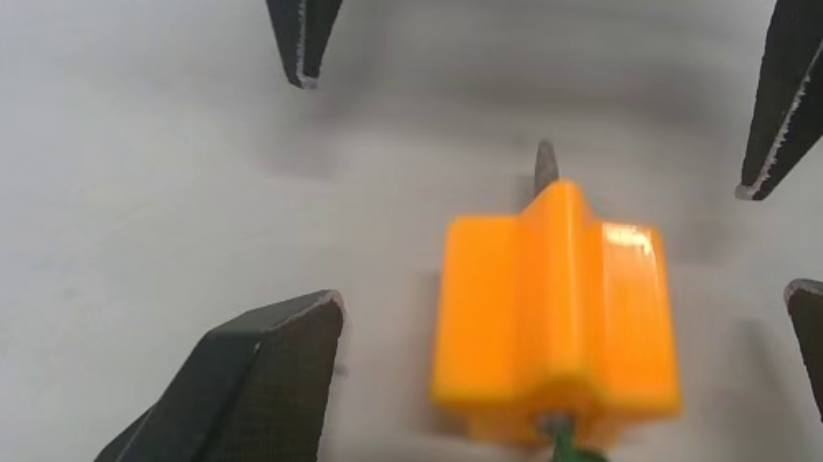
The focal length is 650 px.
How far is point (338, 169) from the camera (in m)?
0.12
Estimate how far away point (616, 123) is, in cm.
13.7
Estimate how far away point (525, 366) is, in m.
0.08
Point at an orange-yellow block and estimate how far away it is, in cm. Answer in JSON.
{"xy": [553, 307], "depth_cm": 8.2}
